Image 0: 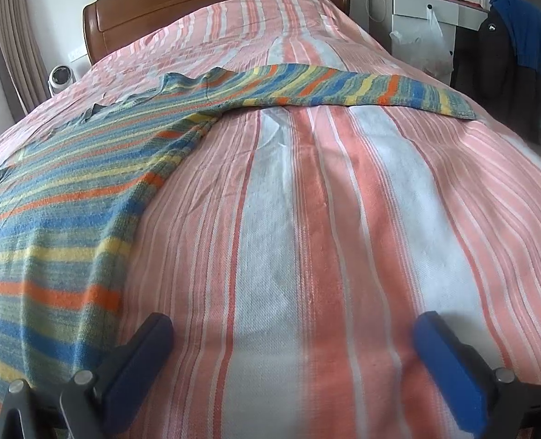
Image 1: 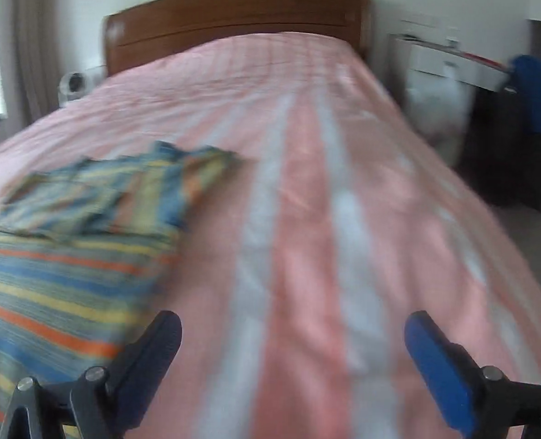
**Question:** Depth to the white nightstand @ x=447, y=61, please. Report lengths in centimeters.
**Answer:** 108.0cm

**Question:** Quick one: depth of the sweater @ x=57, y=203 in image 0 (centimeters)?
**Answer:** 17.3cm

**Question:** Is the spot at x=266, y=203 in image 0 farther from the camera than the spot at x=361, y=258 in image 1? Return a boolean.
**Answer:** false

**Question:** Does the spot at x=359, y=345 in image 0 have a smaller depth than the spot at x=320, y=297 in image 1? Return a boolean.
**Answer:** true

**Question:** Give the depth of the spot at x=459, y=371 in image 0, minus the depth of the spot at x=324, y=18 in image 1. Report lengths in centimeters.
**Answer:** -130.3cm

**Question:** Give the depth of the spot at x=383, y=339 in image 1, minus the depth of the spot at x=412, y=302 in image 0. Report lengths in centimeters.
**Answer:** 6.4cm

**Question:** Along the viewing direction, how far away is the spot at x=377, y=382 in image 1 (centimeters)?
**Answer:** 13.1cm

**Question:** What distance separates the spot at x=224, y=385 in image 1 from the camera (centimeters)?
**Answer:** 13.9cm

